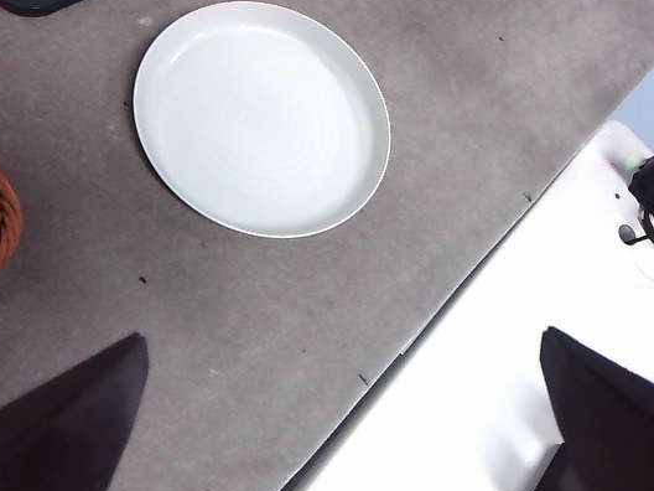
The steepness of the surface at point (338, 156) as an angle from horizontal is 0 degrees.
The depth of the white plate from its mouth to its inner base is 1.1 cm.
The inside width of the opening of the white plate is 17.6 cm.
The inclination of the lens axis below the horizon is 65 degrees.
